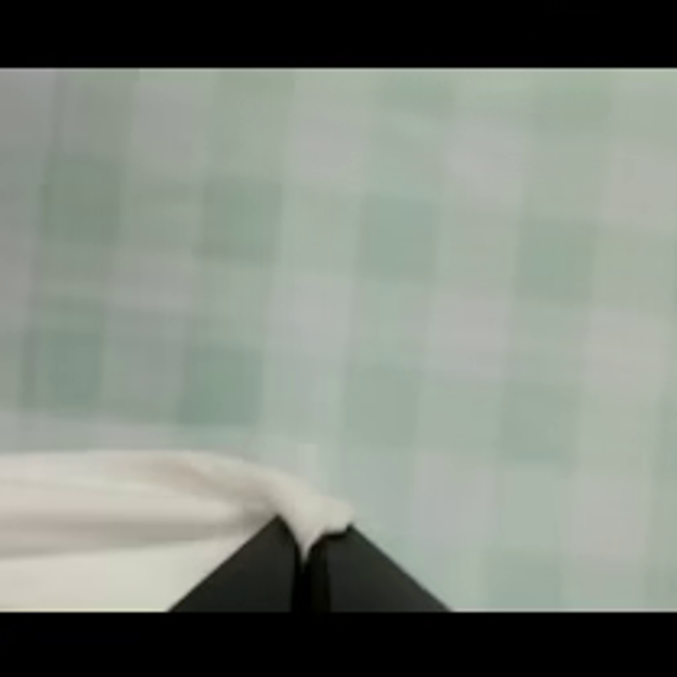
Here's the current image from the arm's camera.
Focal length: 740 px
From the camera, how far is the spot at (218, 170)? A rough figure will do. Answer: about 0.38 m
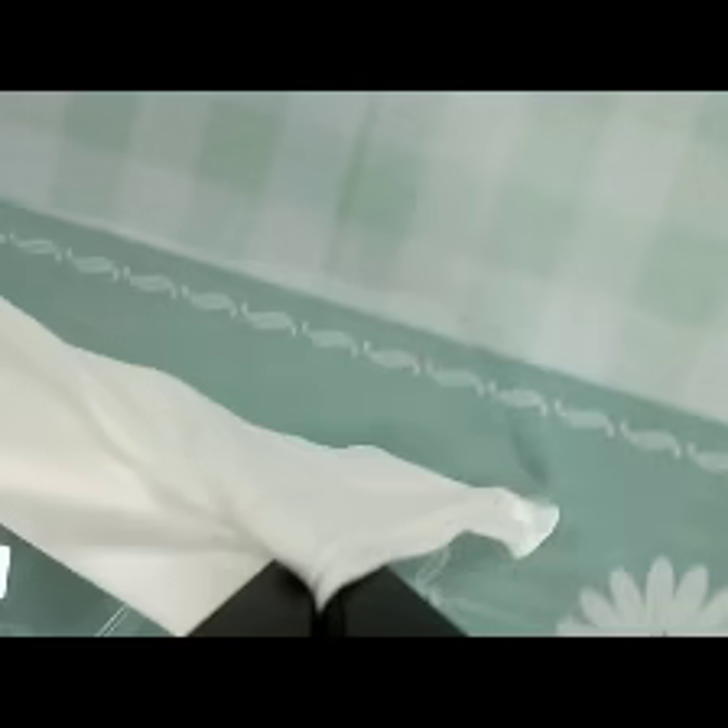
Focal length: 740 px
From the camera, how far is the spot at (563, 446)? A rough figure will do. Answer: about 0.40 m
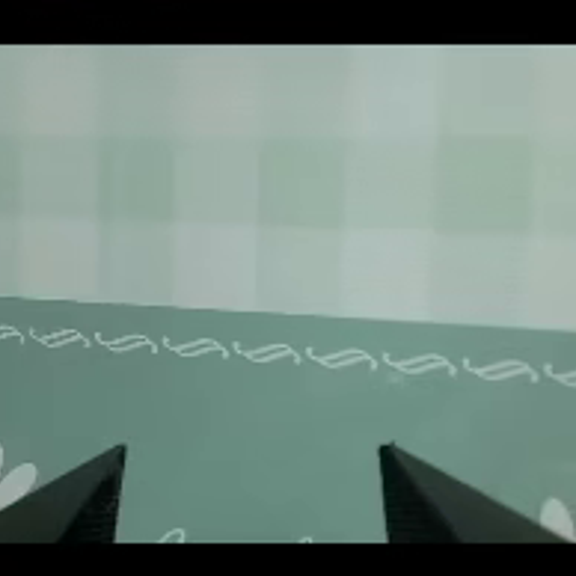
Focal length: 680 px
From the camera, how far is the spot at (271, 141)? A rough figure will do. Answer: about 0.32 m
